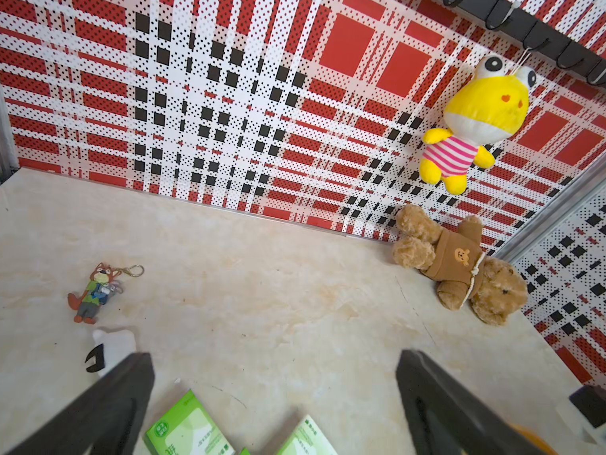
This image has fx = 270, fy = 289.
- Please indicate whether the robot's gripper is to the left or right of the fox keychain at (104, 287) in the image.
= right
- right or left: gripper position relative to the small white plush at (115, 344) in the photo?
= right
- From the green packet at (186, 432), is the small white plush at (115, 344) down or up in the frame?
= up
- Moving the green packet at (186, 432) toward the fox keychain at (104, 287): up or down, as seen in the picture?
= up
